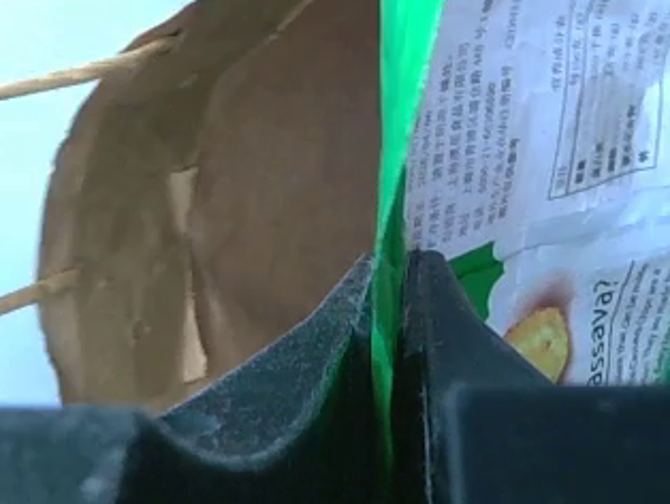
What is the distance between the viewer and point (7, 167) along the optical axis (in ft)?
1.817

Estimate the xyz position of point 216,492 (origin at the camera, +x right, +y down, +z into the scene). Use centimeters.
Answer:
(-0.5, 1.0, 3.9)

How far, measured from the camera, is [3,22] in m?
0.505

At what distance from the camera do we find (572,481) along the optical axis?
3.2cm

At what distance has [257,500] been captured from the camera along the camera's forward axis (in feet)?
0.150

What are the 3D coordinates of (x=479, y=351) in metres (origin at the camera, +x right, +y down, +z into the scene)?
(0.016, 0.011, 0.095)

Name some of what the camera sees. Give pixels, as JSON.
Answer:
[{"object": "green chip bag", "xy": [611, 80]}]

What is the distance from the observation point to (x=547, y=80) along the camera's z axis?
166 mm

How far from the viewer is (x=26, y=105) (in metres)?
0.540

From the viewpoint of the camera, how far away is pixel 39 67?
0.531 metres

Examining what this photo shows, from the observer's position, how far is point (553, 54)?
16.5 cm
